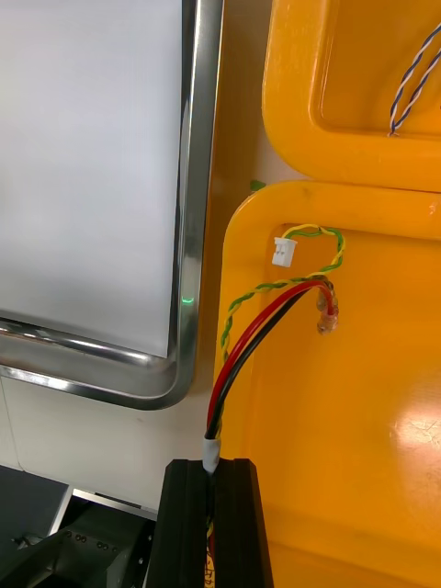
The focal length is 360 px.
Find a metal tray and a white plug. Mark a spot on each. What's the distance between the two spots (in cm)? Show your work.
Metal tray: pixel (34, 354), depth: about 25.0 cm
White plug: pixel (284, 254), depth: about 13.5 cm
Offset in the image plane: about 16.1 cm
Depth offset = 25.0 - 13.5 = 11.5 cm
Straight-line distance = sqrt(offset in the image plane^2 + depth offset^2) = sqrt(16.1^2 + 11.5^2) = 19.8 cm
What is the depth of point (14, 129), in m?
0.208
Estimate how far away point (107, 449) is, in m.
0.301
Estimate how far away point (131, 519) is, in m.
0.580
